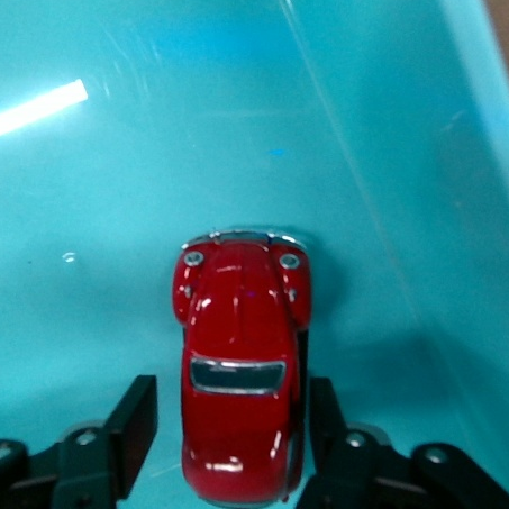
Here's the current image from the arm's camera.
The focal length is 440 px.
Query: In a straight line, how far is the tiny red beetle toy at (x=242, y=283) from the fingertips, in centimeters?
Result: approximately 5.4cm
